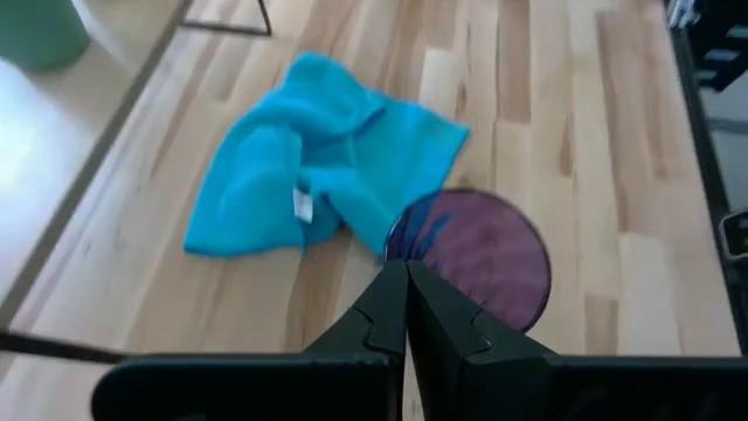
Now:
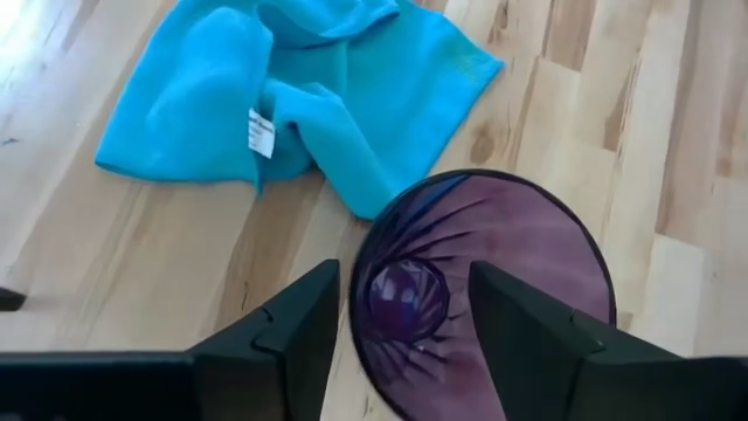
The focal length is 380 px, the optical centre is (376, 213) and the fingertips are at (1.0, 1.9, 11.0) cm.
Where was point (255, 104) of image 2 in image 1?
[296, 185]
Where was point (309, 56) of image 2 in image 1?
[328, 148]
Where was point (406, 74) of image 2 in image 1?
[399, 148]
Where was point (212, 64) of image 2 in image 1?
[259, 165]
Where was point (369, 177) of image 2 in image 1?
[384, 225]
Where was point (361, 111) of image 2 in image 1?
[371, 180]
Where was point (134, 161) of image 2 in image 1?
[212, 242]
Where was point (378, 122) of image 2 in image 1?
[384, 185]
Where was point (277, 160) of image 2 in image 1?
[315, 225]
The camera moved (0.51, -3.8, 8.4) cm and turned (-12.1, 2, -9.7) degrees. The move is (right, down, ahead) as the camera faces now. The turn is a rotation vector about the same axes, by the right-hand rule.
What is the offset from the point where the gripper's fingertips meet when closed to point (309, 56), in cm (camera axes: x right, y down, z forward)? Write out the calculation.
Match in image 1: (328, 148)
Lens distortion: small, but the parallax is too slight for a reliable depth
Estimated depth: about 28.7 cm
Right of the camera = (x - centre x) * depth / focal length = (309 - 376) * 28.7 / 380 = -5.1 cm
Down from the camera = (y - centre y) * depth / focal length = (56 - 213) * 28.7 / 380 = -11.9 cm
Offset = (right, down, depth) - fingertips = (-5.1, -11.9, 28.7) - (1.0, 1.9, 11.0) = (-6.1, -13.8, 17.7) cm
Between the fingers? no
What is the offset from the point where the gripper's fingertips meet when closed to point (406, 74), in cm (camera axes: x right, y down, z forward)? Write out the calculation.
Match in image 1: (399, 148)
Lens distortion: small
With the camera's turn undone = (399, 148) rotated by (12.1, -2, 9.7) degrees = (405, 66)
Shift in y = 66 - 74 = -8 px, too small to triangulate
Estimated depth: about 30.7 cm
Right of the camera = (x - centre x) * depth / focal length = (406 - 376) * 30.7 / 380 = 2.4 cm
Down from the camera = (y - centre y) * depth / focal length = (74 - 213) * 30.7 / 380 = -11.2 cm
Offset = (right, down, depth) - fingertips = (2.4, -11.2, 30.7) - (1.0, 1.9, 11.0) = (1.4, -13.1, 19.7) cm
Between the fingers? no
